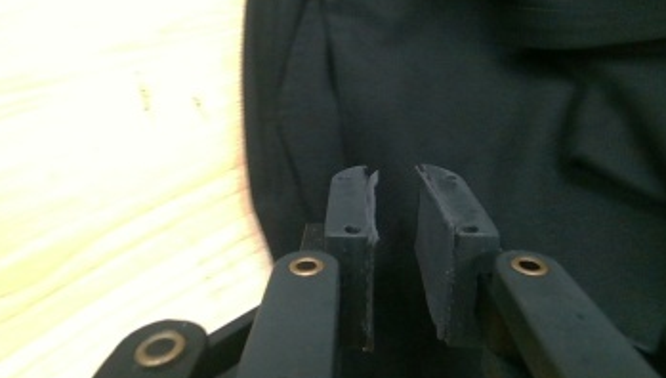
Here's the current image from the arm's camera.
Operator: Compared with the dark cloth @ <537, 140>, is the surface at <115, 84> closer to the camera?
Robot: No.
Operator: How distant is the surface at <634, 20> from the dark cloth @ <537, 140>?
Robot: About 7.7 cm.
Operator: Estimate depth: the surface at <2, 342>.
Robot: About 13.9 cm.
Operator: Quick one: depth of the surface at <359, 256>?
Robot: About 7.8 cm.
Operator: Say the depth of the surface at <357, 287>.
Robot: About 7.8 cm.
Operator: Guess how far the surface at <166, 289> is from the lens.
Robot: About 14.5 cm.
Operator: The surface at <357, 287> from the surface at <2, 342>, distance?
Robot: About 13.0 cm.
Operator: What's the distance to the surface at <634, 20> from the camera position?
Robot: About 17.5 cm.
